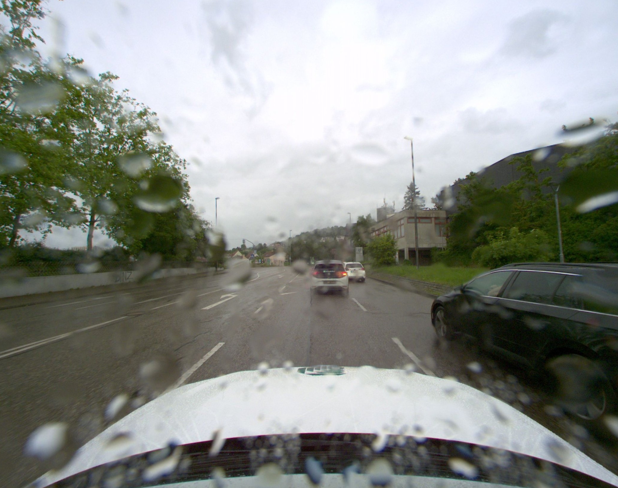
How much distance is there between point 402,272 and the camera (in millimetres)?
19312

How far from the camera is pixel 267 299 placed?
11351mm

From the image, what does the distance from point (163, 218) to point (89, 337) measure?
21128 millimetres

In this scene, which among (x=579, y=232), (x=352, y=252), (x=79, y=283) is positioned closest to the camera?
(x=579, y=232)

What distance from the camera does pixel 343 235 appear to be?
235 ft

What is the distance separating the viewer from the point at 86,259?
829 inches

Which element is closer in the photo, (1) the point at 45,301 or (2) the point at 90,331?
(2) the point at 90,331

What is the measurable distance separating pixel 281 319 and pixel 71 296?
13.0m

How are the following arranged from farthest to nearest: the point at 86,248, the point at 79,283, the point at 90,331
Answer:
the point at 86,248 > the point at 79,283 > the point at 90,331

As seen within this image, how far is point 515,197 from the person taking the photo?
22046mm

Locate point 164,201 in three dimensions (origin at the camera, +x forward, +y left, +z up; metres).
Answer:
(26.82, 13.08, 3.71)

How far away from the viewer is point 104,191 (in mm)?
17812

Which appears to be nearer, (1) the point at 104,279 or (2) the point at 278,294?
(2) the point at 278,294

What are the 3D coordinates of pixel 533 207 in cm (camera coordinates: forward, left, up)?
(2038, -1609, 253)

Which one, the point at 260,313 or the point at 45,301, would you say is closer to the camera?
the point at 260,313

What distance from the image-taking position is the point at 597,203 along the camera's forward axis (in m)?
17.5

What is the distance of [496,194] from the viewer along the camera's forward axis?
22943mm

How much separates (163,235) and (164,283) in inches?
197

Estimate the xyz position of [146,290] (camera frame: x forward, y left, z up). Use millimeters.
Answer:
(17433, 9681, -2761)

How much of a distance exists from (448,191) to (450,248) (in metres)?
14.2

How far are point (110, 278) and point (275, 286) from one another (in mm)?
12305

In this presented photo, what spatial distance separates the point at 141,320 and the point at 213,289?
838 cm

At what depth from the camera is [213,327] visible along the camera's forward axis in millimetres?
6694
